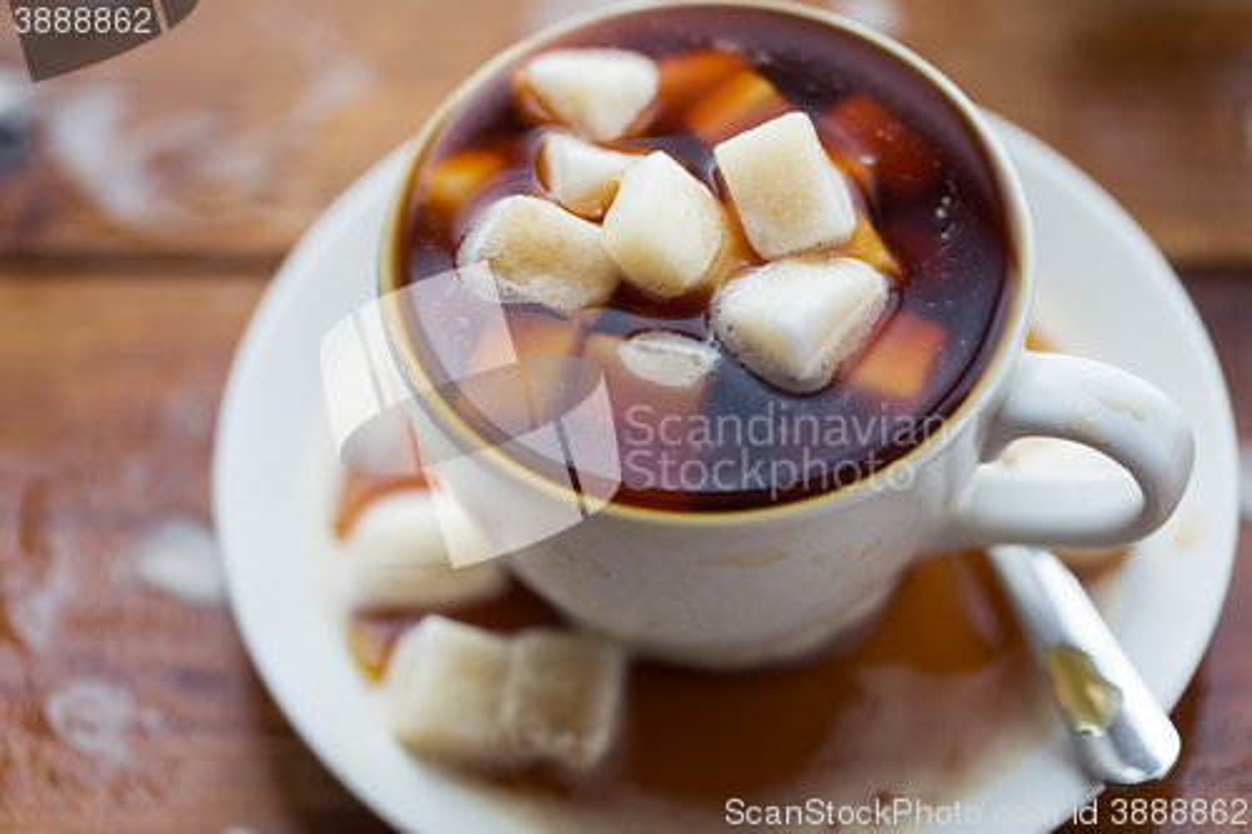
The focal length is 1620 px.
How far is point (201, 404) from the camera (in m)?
0.289
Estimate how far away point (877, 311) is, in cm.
21.0
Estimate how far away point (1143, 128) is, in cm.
31.6
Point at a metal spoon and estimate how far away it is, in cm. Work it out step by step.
Location: (1087, 672)
Endpoints: (1012, 547), (1153, 780)
Apparent size = √((1153 − 1012)² + (780 − 547)²) = 272 px
True size ≈ 3.9 cm
Distance = focal length × true size / apparent size = 1620 × 3.9 / 272 = 23.2 cm
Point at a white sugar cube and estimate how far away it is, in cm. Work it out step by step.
Location: (800, 319)
Endpoints: (722, 339), (887, 294)
Apparent size = √((887 − 722)² + (339 − 294)²) = 171 px
True size ≈ 2.2 cm
Distance = focal length × true size / apparent size = 1620 × 2.2 / 171 = 20.8 cm
